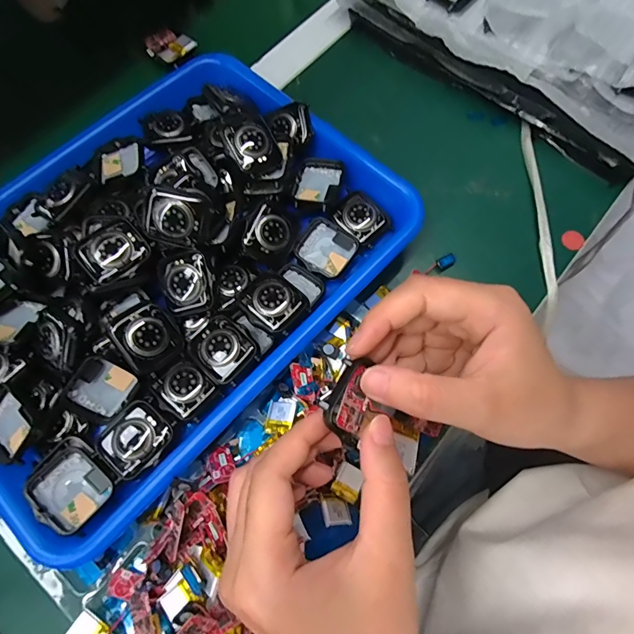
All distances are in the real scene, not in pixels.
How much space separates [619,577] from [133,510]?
249 mm

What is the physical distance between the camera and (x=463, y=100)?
365 millimetres

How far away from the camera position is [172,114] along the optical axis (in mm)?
332

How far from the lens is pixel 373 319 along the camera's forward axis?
0.179 metres

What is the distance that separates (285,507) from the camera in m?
0.160

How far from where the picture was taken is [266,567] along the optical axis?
14.8 centimetres

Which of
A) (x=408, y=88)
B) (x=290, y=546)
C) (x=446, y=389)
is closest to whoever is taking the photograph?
(x=290, y=546)

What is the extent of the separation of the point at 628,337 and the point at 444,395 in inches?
21.69

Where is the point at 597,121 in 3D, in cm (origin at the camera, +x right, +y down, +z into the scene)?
(21.4, -15.0, 31.4)

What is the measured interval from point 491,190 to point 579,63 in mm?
103

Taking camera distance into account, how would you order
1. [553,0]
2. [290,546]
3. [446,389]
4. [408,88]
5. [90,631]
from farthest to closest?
[408,88]
[553,0]
[90,631]
[446,389]
[290,546]

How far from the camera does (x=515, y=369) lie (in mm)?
181

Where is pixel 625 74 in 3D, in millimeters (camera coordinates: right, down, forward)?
(218, -172, 290)

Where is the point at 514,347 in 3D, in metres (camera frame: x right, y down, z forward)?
(0.088, 0.013, 0.182)

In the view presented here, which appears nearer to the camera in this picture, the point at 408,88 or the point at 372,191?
the point at 372,191

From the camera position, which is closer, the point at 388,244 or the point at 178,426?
the point at 178,426

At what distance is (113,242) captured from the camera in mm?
261

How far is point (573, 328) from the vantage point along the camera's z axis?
0.654m

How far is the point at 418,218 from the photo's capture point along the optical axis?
0.963 ft

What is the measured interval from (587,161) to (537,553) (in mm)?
300

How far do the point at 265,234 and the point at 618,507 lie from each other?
27.0 centimetres

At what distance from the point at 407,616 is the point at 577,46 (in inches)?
14.91

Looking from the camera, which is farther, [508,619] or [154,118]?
[154,118]
